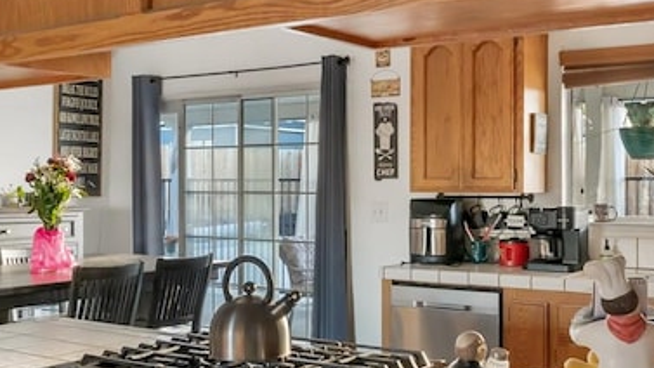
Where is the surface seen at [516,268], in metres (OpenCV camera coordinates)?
(0.98, 0.44, 4.13)

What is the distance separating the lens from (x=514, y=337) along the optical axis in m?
3.82

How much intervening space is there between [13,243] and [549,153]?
3.59m

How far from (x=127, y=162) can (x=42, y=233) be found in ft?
7.48

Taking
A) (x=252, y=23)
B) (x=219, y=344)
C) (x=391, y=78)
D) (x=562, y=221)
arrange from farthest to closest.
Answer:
1. (x=391, y=78)
2. (x=562, y=221)
3. (x=219, y=344)
4. (x=252, y=23)

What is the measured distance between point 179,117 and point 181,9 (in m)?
4.83

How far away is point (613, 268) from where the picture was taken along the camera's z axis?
3.74ft

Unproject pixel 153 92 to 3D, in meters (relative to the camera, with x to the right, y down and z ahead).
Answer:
(-1.29, -0.68, 6.09)

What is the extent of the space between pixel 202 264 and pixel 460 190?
142cm

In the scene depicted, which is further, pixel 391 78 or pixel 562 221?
pixel 391 78

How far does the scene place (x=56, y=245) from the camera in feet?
13.8

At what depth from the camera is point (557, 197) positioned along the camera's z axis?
171 inches

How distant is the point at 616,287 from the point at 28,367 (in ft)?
4.67

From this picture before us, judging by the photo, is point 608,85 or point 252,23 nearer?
point 252,23

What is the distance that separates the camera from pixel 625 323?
114 centimetres

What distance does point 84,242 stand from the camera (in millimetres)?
6414

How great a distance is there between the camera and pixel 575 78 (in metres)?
4.28

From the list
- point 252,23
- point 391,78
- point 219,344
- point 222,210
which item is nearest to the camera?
point 252,23

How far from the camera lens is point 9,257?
15.3ft

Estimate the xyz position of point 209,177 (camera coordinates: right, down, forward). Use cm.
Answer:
(-87, -4, 597)

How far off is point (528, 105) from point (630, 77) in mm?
556

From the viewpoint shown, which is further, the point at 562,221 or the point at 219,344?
the point at 562,221

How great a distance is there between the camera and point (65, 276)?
3912 millimetres
